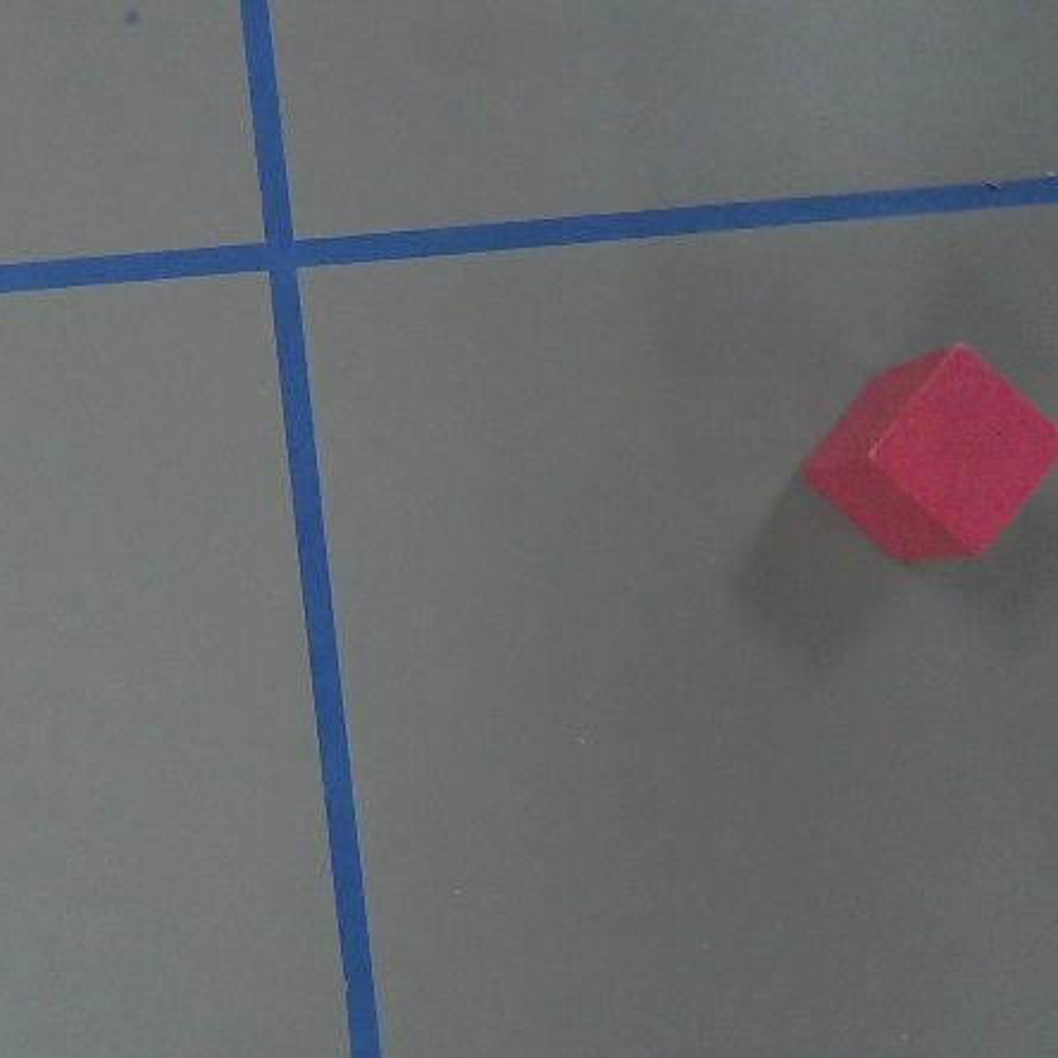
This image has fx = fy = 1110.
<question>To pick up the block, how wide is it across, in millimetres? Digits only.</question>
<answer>65</answer>
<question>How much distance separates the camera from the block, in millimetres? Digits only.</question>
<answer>360</answer>
